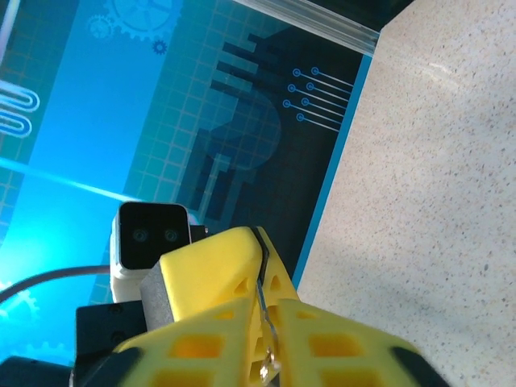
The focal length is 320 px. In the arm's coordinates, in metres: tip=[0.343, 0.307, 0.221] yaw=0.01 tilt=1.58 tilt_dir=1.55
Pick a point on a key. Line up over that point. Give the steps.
Key: pixel (264, 306)
Spot straight below the gripper: right of the image
Error right in the image ≈ -0.005 m
Error up in the image ≈ 0.009 m
Image right, in the arm's axes = (cos(yaw), sin(yaw)) = (cos(0.01), sin(0.01)) = (1.000, 0.010)
Image up, in the arm's axes = (-sin(yaw), cos(yaw)) = (-0.010, 1.000)
Move = error right * image right + error up * image up = -0.005 * (1.000, 0.010) + 0.009 * (-0.010, 1.000) = (-0.005, 0.009) m
Goal = tip + move = (0.343, 0.307) + (-0.005, 0.009) = (0.338, 0.316) m
Length of the move = sqrt((-0.005)^2 + 0.009^2) = 0.010 m
Lined up already (within 0.02 m)? 0.010 < 0.02, so yes
